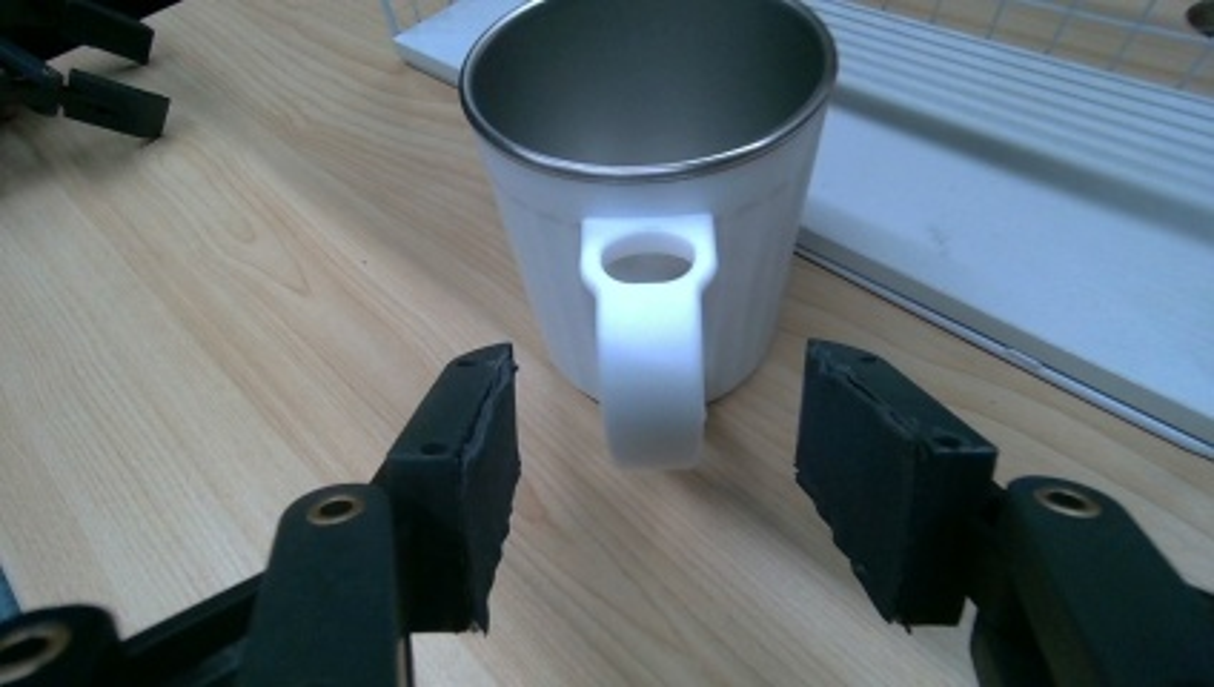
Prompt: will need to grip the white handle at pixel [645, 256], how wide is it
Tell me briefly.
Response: Side to side, the width of the white handle at pixel [645, 256] is about 1.9 cm.

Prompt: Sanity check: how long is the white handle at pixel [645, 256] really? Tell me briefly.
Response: The longest visible dimension of the white handle at pixel [645, 256] is 5.0 cm.

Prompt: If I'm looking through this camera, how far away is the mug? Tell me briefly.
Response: The range from the camera to the mug is 12.7 cm.

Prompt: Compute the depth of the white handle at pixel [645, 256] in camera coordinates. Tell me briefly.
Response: Along the camera's viewing axis, the white handle at pixel [645, 256] is 13.2 cm out.

